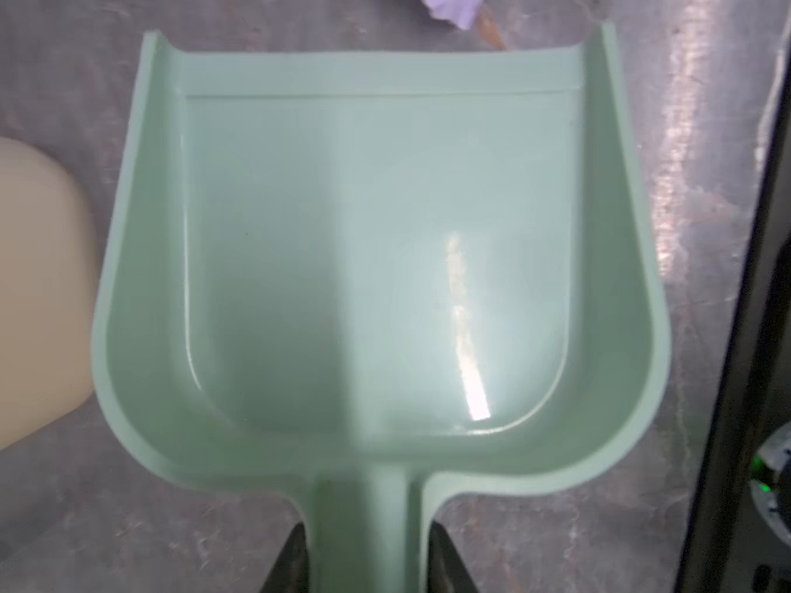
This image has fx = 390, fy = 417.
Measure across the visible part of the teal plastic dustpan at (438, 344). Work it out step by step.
True size ≈ 13.7 cm
Edge pixels: (93, 350), (668, 341)
Size in the image = √((668 - 93)² + (350 - 341)²) = 575 px
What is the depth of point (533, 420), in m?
0.117
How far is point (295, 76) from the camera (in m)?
0.130
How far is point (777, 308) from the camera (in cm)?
17.2
